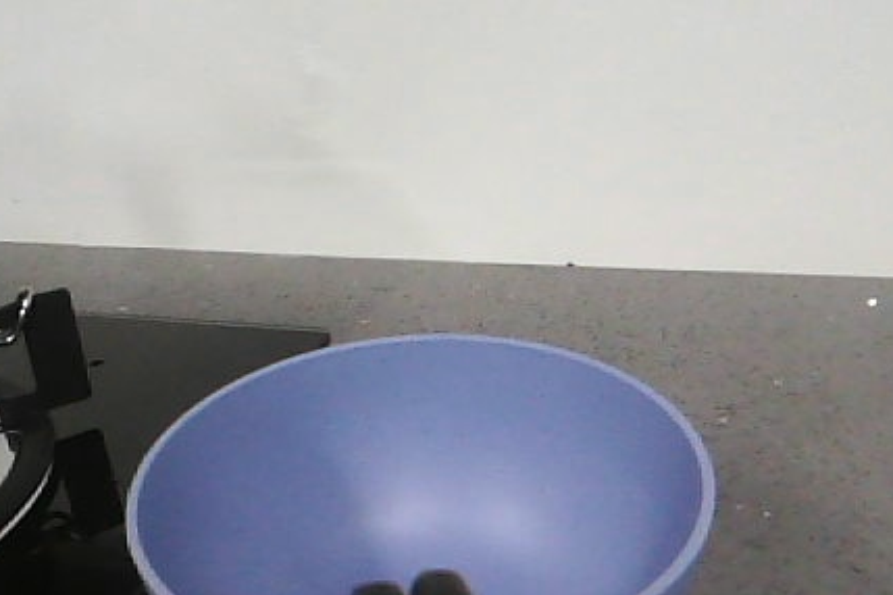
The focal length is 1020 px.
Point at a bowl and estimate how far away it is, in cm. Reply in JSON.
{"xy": [517, 464], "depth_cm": 33.0}
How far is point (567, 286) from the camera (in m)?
0.528
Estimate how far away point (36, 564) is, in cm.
34.9
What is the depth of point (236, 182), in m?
0.580
